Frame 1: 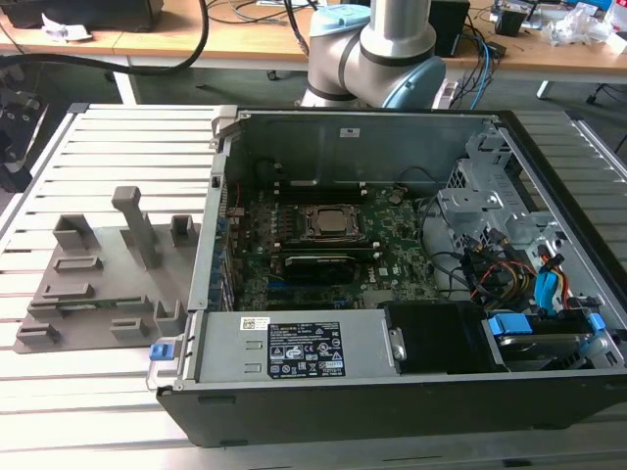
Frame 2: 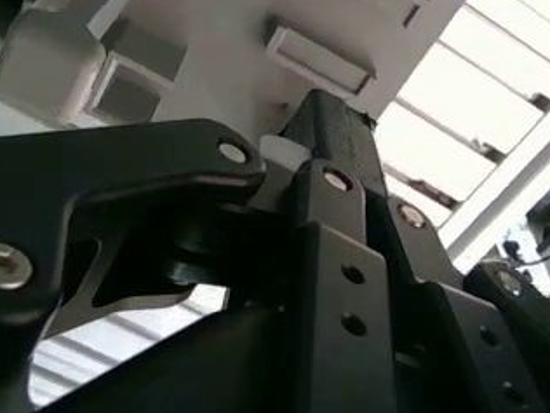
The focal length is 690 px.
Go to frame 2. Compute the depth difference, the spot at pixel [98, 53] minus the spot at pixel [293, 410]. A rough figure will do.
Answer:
~149 mm
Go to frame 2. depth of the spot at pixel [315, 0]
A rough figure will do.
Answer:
~337 mm
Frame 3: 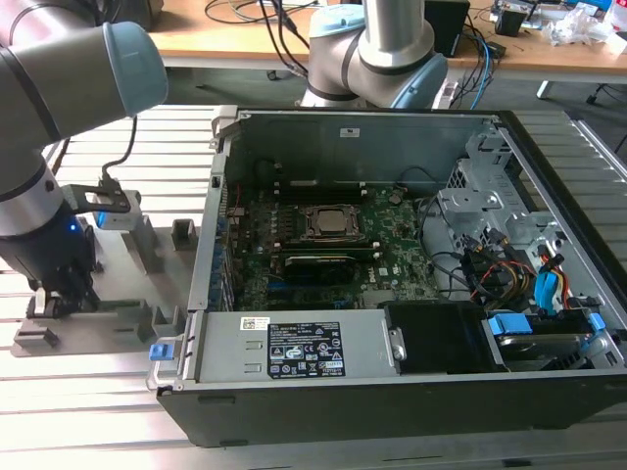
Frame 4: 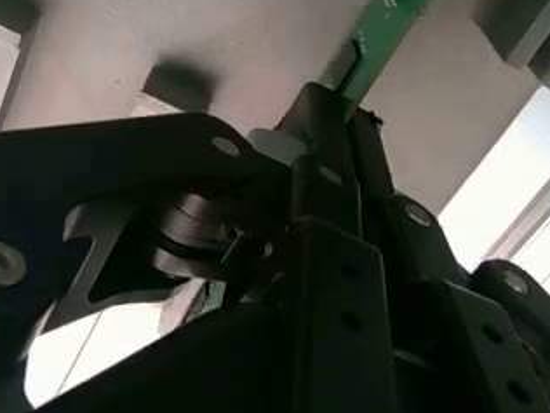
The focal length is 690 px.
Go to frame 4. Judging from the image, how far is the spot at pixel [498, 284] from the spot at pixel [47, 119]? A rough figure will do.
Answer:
~126 mm
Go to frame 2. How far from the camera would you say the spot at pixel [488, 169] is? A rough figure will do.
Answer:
~397 mm
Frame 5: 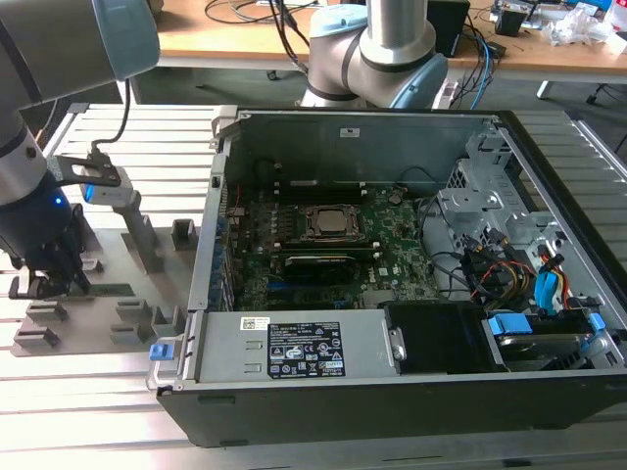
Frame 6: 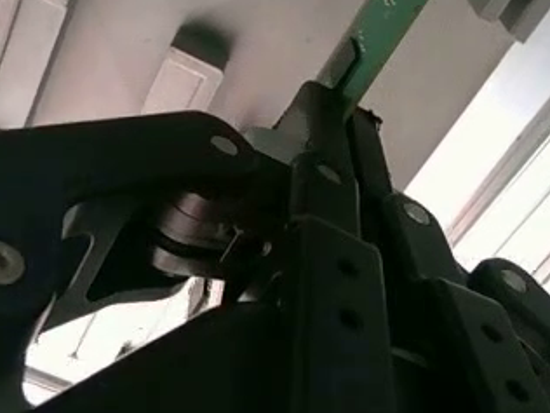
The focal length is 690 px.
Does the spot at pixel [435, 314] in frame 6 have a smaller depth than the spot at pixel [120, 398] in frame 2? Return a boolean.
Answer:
false
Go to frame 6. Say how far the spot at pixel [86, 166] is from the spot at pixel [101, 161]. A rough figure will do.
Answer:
~3 mm
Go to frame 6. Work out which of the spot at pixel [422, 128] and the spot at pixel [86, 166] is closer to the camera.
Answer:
the spot at pixel [86, 166]
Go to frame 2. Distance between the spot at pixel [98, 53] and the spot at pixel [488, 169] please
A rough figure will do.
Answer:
~254 mm
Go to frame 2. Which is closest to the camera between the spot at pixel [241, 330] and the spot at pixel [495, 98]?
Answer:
the spot at pixel [241, 330]
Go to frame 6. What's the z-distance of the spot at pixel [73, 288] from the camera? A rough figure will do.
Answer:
~100 mm
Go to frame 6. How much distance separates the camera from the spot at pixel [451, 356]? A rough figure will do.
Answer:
~93 mm
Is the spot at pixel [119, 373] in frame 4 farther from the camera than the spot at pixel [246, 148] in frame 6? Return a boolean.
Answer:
false
